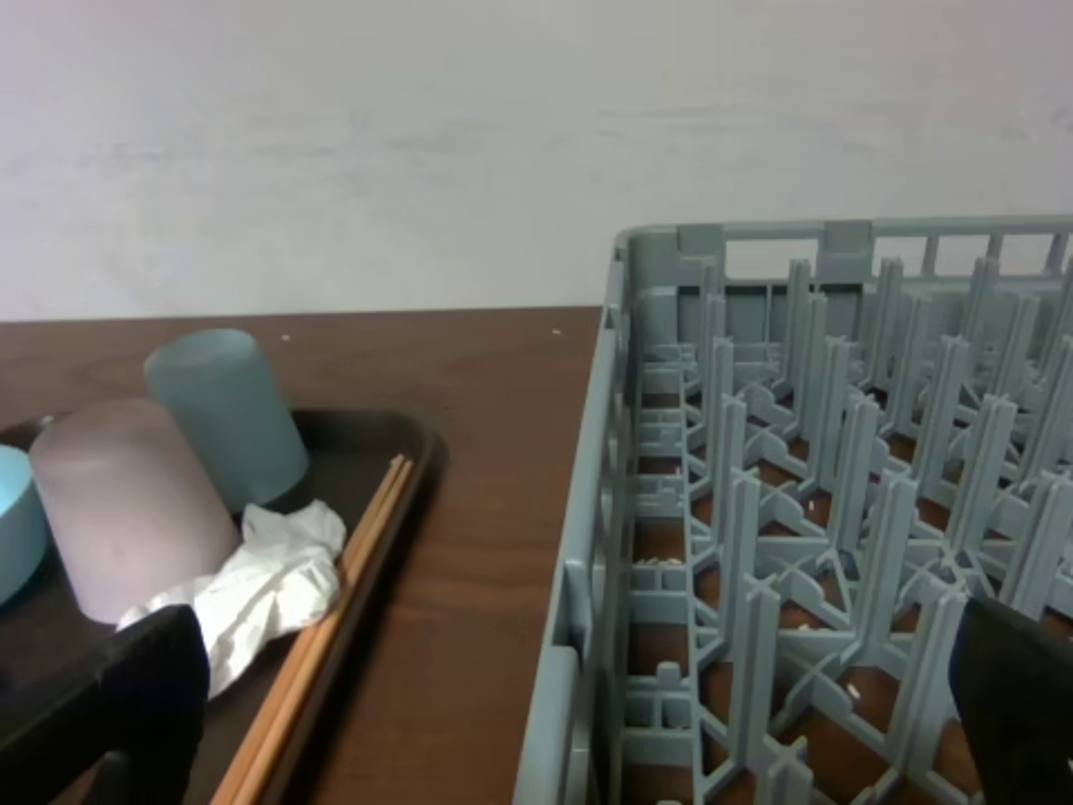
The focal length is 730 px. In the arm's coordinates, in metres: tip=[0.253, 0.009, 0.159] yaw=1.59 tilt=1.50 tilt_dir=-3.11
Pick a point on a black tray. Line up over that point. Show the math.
Black tray: at (36, 636)
Going straight down, the gripper lands: below the image
Gap right in the image ≈ -0.262 m
Gap up in the image ≈ 0.164 m
Image right, in the arm's axes = (cos(yaw), sin(yaw)) = (cos(1.59), sin(1.59)) = (-0.019, 1.000)
Image up, in the arm's axes = (-sin(yaw), cos(yaw)) = (-1.000, -0.019)
Move = gap right × image right + gap up × image up = -0.262 × (-0.019, 1.000) + 0.164 × (-1.000, -0.019) = (-0.159, -0.265) m
New position = tip + move = (0.253, 0.009) + (-0.159, -0.265) = (0.094, -0.256) m
Distance to move = √((-0.159)² + (-0.265)²) = 0.309 m
Lined up before the move (within 0.02 m)? 0.309 ≥ 0.02, so no
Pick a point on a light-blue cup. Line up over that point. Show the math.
Light-blue cup: at (211, 379)
Going straight down, the gripper lands: below the image
Gap right in the image ≈ -0.199 m
Gap up in the image ≈ 0.259 m
Image right, in the arm's axes = (cos(yaw), sin(yaw)) = (cos(1.59), sin(1.59)) = (-0.019, 1.000)
Image up, in the arm's axes = (-sin(yaw), cos(yaw)) = (-1.000, -0.019)
Move = gap right × image right + gap up × image up = -0.199 × (-0.019, 1.000) + 0.259 × (-1.000, -0.019) = (-0.255, -0.204) m
New position = tip + move = (0.253, 0.009) + (-0.255, -0.204) = (-0.002, -0.195) m
Distance to move = √((-0.255)² + (-0.204)²) = 0.327 m
Lined up before the move (within 0.02 m)? 0.327 ≥ 0.02, so no
